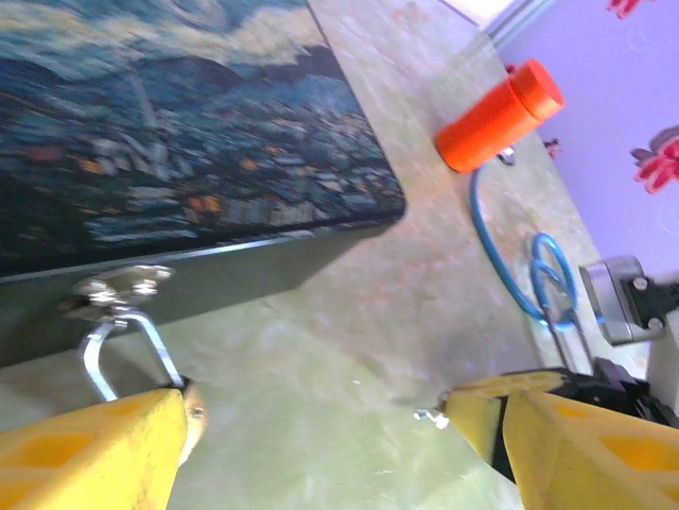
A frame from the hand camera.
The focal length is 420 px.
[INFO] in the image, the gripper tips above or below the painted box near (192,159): below
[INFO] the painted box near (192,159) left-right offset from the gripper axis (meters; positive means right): -0.05
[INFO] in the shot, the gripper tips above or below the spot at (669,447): above
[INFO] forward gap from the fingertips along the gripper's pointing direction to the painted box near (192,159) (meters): 0.05
